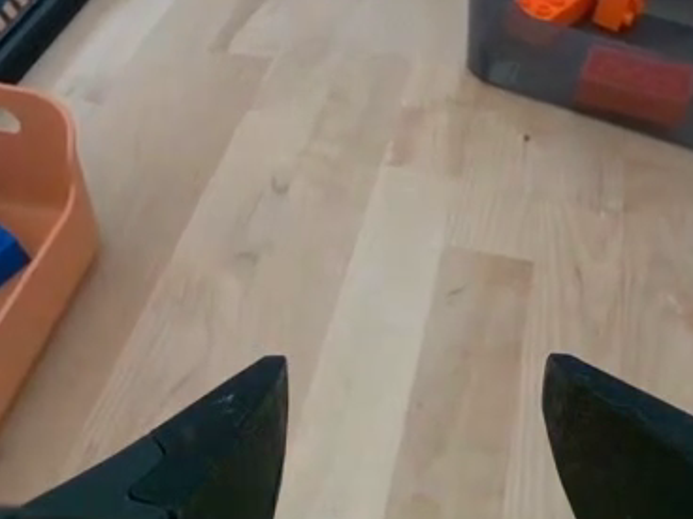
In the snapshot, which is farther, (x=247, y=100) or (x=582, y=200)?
(x=247, y=100)

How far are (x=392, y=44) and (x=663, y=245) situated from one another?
224 mm

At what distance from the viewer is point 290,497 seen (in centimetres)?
25.4

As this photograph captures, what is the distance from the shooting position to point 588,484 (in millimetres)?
87

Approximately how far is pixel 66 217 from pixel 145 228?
0.208 ft

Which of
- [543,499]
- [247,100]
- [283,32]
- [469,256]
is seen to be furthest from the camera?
[283,32]

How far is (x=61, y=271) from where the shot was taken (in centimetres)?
28.8

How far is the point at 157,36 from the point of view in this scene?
43.9 centimetres

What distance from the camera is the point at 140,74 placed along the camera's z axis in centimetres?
41.7

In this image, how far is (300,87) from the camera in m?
0.41

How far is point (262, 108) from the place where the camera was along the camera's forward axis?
0.39 m

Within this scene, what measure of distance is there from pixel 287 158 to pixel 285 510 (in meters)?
0.20

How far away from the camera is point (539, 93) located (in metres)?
0.39

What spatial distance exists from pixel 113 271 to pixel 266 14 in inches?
9.23

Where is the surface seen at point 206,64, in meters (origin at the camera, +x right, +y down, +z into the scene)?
(-0.095, -0.132, 0.421)

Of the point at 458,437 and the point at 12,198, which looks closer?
the point at 458,437

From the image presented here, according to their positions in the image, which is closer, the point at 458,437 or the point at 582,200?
the point at 458,437

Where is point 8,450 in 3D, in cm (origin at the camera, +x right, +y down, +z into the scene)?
(-15.1, 8.5, 27.0)

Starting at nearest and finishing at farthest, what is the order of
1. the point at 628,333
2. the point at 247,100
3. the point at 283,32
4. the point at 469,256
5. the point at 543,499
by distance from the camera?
the point at 543,499 → the point at 628,333 → the point at 469,256 → the point at 247,100 → the point at 283,32

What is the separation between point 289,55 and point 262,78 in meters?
0.03

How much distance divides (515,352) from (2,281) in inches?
10.32

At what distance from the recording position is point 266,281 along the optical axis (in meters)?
0.32

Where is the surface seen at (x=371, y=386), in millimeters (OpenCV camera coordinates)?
(12, 59, 282)
